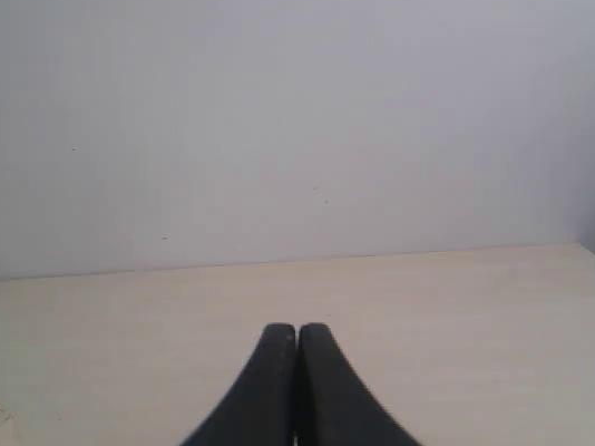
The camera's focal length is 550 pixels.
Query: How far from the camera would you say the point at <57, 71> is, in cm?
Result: 58.5 centimeters
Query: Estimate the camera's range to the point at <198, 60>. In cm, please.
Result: 59.3 centimeters
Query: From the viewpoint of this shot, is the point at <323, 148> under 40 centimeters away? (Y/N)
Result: N
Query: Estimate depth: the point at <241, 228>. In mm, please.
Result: 686 millimeters
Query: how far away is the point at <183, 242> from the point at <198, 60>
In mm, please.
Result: 225 millimeters
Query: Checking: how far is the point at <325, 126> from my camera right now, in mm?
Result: 637 millimeters
